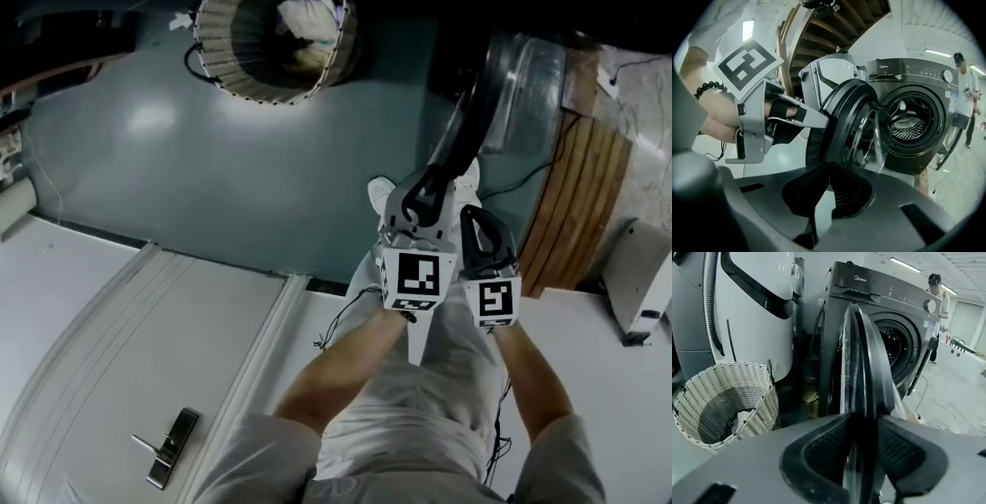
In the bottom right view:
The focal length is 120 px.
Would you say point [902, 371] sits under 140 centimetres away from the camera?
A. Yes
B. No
A. Yes
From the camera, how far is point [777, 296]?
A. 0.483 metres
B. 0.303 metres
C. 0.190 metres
A. 0.483 metres
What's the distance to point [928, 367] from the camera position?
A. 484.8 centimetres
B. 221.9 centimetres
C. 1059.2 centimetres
B. 221.9 centimetres
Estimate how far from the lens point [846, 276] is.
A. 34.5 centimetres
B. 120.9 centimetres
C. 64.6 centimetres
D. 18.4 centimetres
A. 34.5 centimetres
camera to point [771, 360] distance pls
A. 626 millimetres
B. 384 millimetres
A. 626 millimetres
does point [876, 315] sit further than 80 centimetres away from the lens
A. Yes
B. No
B. No
